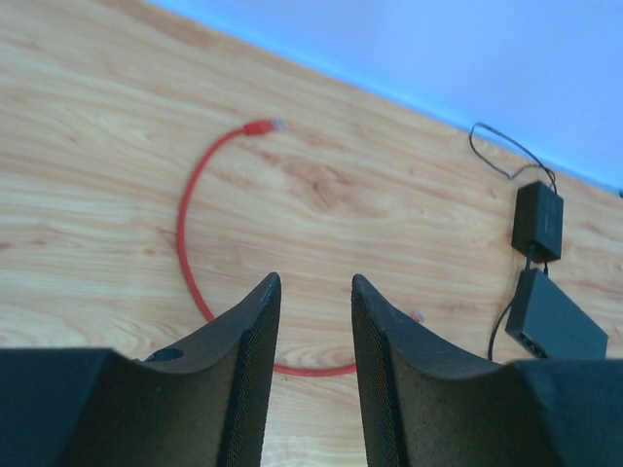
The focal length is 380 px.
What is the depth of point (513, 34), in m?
0.417
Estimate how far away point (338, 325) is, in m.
0.369
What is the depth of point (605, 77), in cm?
47.1
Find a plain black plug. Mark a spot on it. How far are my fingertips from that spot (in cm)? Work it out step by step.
Where the fingertips would meet: pixel (315, 288), depth ≈ 14.9 cm
Plain black plug: pixel (537, 228), depth ≈ 51.0 cm
Forward = object depth - fingertip depth = 51.0 - 14.9 = 36.1 cm
Right of the fingertips ≈ 29.8 cm
Down from the fingertips ≈ -3.1 cm
Distance = sqrt(forward^2 + right^2 + down^2) = sqrt(36.1^2 + 29.8^2 + (-3.1)^2) = 46.9 cm
